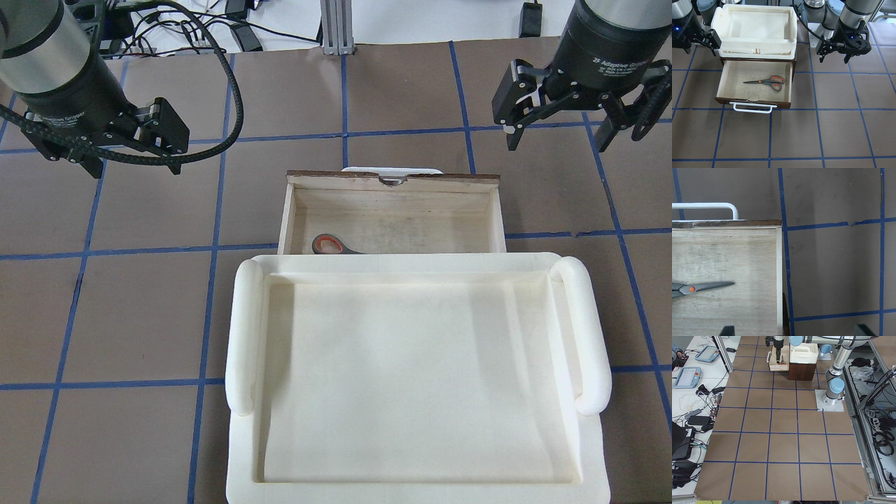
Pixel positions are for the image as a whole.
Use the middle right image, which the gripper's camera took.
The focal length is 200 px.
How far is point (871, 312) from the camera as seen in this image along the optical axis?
1.693 feet

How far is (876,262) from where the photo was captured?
0.494 metres

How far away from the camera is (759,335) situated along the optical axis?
1.224 feet

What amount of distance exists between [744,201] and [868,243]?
0.319 meters

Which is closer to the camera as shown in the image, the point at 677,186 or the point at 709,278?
the point at 709,278

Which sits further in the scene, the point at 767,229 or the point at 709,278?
the point at 709,278

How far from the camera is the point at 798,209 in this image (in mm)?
468

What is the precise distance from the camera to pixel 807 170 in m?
0.455

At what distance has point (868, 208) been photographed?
473 millimetres

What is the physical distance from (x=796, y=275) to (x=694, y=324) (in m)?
0.249

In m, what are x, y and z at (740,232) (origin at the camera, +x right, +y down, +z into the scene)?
(-0.075, -0.033, 0.336)

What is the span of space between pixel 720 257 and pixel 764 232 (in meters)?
0.101

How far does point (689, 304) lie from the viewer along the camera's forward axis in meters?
0.368

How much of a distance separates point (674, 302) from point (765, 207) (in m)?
0.279

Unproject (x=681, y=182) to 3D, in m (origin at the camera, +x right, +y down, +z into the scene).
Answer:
(-0.237, -0.162, 0.451)

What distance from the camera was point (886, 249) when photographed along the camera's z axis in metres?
0.490

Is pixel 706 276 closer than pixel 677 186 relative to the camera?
Yes
